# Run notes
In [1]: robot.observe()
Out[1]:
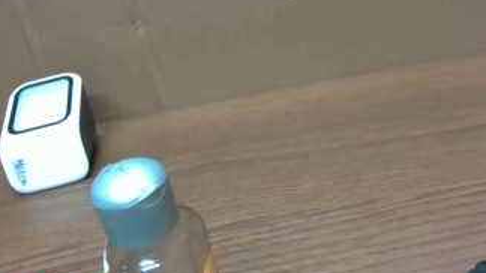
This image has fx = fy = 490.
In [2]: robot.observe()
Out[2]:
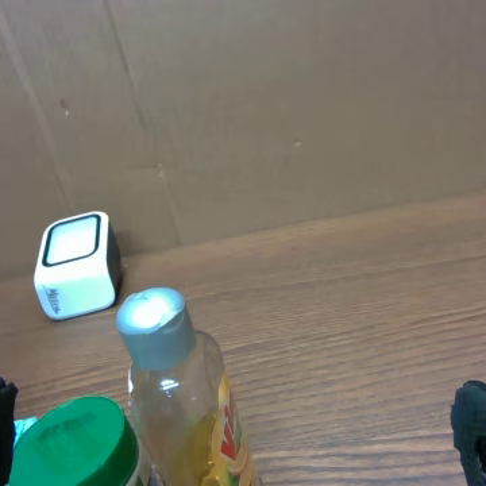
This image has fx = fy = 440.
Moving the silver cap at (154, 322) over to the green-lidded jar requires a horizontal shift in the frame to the left.
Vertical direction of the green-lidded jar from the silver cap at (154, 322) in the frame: down
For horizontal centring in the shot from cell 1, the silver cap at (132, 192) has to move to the right.
